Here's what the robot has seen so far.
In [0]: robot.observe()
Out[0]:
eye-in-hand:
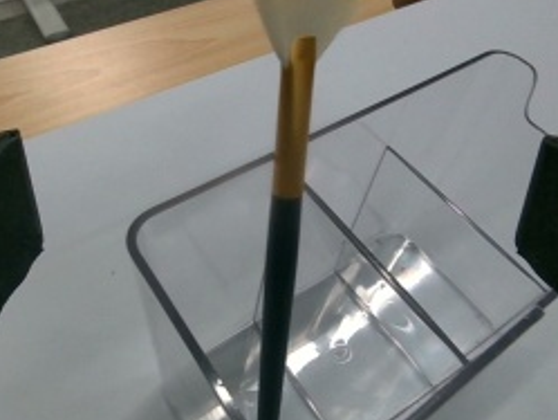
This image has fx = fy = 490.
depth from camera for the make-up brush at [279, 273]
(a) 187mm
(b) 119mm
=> b
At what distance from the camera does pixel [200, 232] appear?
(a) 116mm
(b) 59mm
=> a
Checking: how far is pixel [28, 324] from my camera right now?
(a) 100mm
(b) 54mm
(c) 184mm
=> c
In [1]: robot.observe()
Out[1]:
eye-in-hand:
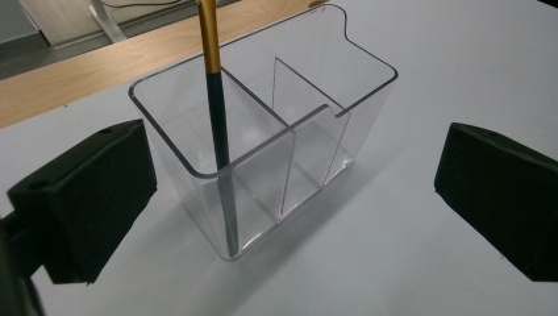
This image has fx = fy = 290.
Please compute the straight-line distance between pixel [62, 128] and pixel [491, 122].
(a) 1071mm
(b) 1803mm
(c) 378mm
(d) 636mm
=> c
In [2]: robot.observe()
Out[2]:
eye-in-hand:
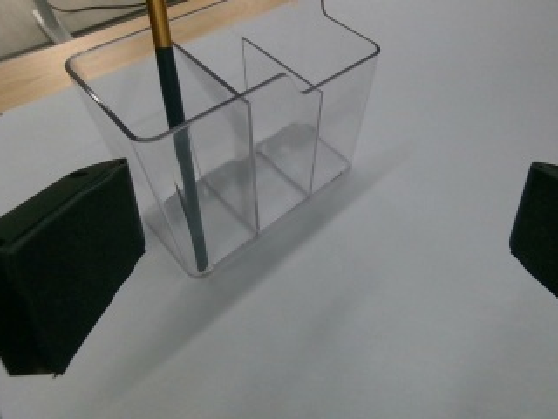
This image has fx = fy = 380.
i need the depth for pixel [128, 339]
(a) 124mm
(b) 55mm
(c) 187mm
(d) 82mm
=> c
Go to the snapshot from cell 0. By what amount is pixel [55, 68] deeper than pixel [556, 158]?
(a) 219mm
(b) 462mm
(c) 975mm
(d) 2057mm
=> a
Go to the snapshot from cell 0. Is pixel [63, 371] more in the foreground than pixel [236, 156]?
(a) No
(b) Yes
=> b
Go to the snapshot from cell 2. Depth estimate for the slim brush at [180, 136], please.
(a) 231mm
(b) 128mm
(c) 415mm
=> b
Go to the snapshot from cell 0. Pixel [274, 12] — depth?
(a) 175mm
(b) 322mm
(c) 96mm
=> c
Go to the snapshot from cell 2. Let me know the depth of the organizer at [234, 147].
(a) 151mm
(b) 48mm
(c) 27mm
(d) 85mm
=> a
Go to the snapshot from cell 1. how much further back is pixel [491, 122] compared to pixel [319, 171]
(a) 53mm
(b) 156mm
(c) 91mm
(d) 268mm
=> c
